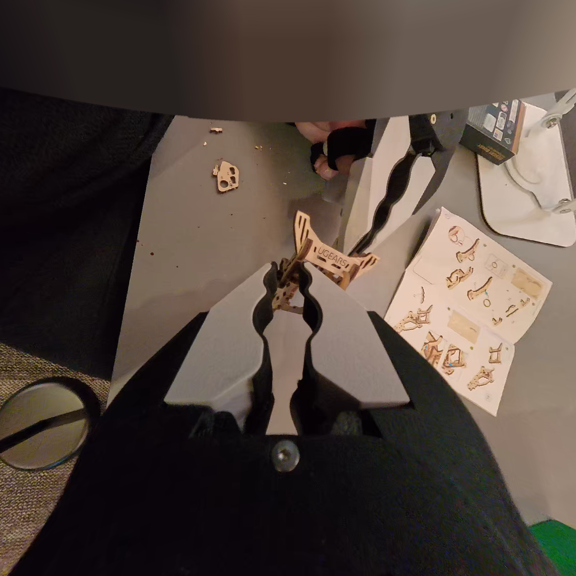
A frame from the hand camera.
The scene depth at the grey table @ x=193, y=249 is 22 cm.
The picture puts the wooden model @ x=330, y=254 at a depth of 13 cm.
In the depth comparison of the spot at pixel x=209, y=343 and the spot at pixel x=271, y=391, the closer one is the spot at pixel x=209, y=343.
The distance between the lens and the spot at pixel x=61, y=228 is 19 cm.
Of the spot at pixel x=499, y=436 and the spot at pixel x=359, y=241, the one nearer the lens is the spot at pixel x=359, y=241.
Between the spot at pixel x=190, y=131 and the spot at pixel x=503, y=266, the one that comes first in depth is the spot at pixel x=190, y=131.
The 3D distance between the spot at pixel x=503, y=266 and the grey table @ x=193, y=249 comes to 34 cm.
